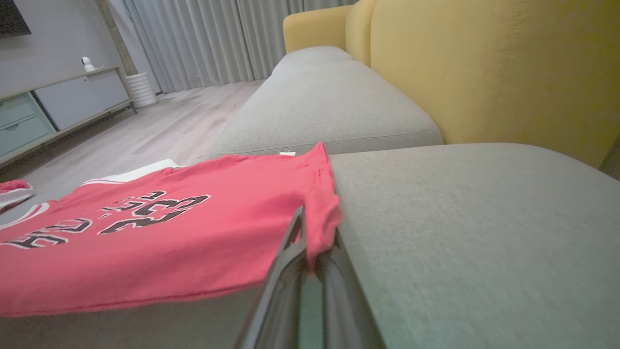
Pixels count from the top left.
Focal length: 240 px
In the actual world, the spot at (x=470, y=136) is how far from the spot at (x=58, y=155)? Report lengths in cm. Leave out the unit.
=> 267.1
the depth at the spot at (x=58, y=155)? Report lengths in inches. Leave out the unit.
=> 70.9
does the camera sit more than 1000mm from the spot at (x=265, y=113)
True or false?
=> False.
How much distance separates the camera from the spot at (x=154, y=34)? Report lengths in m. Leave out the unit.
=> 3.105
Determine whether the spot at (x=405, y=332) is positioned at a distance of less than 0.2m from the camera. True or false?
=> True.
